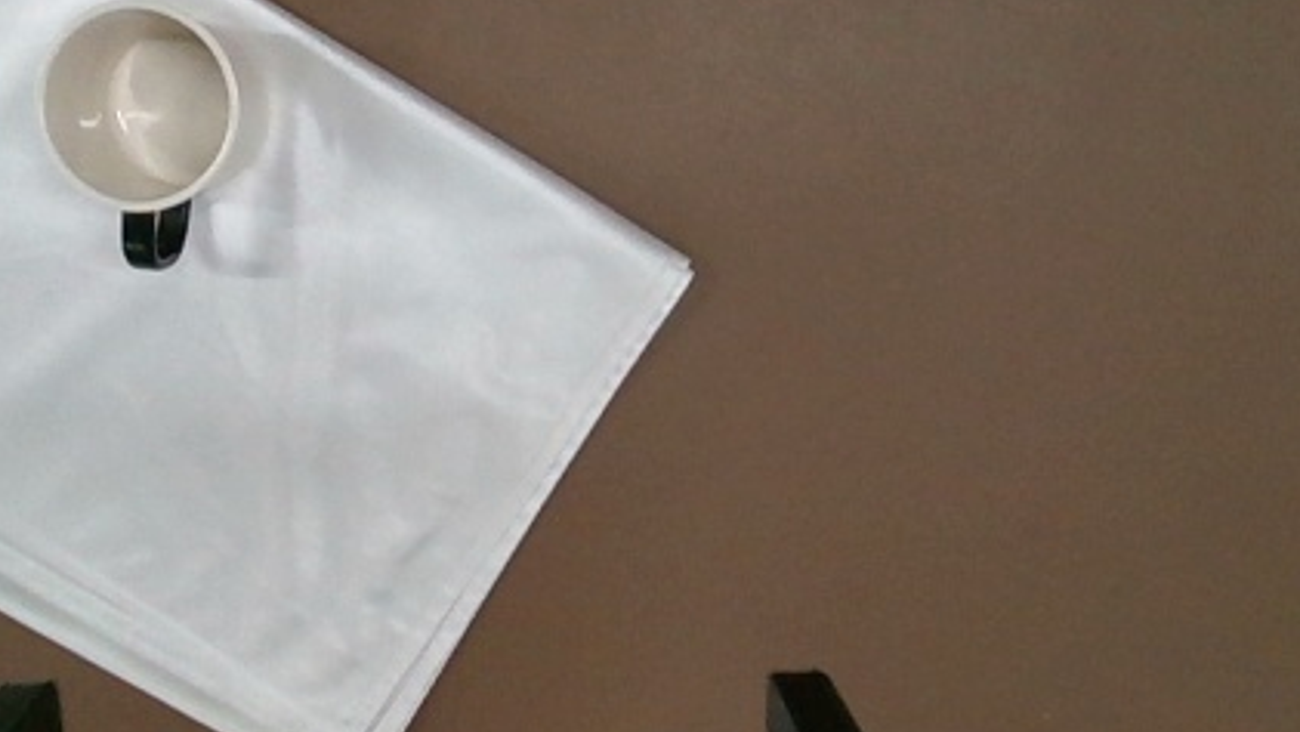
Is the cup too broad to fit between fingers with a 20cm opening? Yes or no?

no

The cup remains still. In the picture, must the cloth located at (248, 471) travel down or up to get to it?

up

